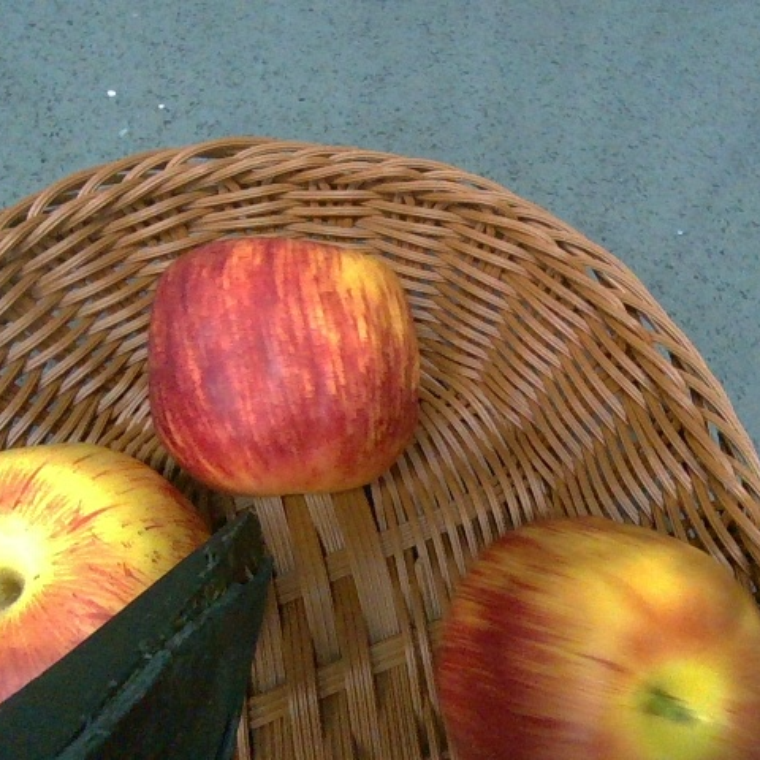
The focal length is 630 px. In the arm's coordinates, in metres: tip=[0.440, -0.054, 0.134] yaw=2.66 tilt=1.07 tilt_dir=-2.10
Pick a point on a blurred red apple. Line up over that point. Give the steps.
Blurred red apple: at (608, 649)
Spot straight below the gripper: (480, 585)
Offset right in the picture ≈ 0.022 m
Offset up in the picture ≈ -0.014 m
Picture right, in the arm's axes = (cos(yaw), sin(yaw)) = (cos(2.66), sin(2.66)) = (-0.886, 0.463)
Picture up, in the arm's axes = (-sin(yaw), cos(yaw)) = (-0.463, -0.886)
Move = offset right · picture right + offset up · picture up = 0.022 · (-0.886, 0.463) + (-0.014) · (-0.463, -0.886) = (-0.013, 0.023) m
Target = tip + move = (0.440, -0.054) + (-0.013, 0.023) = (0.427, -0.031) m
Length of the move = √((-0.013)² + 0.023²) = 0.026 m
Lined up before moving (within 0.02 m)? 0.026 ≥ 0.02, so no
